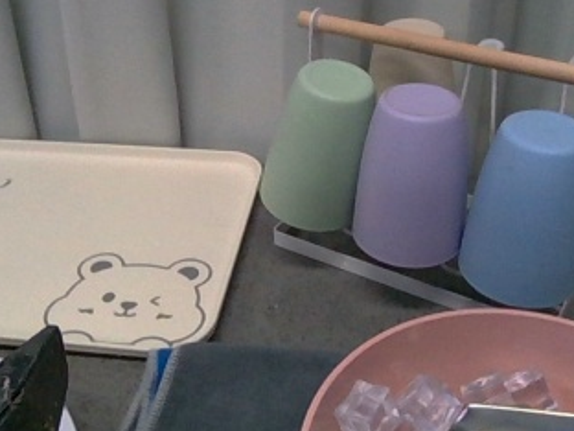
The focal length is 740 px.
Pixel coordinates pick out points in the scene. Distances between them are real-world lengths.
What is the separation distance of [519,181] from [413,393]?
0.465 feet

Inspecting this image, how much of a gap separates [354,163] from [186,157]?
268 millimetres

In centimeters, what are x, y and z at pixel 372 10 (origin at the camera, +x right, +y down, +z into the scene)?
(7.8, -18.7, 65.9)

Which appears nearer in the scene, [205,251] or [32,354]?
[32,354]

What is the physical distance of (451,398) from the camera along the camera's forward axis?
359mm

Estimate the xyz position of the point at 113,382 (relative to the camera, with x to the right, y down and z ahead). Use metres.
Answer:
(-0.114, 0.109, 0.484)

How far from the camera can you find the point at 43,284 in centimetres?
56.4

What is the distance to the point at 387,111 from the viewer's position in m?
0.46

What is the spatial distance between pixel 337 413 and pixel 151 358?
16.5 cm

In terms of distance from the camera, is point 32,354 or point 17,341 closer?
point 32,354

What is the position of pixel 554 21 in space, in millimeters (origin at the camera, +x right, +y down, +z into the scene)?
(238, -173, 641)

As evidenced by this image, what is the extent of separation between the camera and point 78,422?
45.6 centimetres

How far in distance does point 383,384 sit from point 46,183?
43.3 cm

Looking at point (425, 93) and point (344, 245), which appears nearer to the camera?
point (425, 93)

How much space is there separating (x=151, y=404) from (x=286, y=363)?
8.6 cm

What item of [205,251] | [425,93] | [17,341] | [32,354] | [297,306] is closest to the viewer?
[32,354]

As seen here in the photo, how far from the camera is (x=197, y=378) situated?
45.7 cm

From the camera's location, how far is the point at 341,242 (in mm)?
579

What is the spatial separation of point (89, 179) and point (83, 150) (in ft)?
0.16

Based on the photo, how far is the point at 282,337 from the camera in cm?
52.0

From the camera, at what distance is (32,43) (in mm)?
689

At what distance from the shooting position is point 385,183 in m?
0.47

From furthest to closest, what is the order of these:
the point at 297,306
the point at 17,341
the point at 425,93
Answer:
the point at 297,306 → the point at 17,341 → the point at 425,93
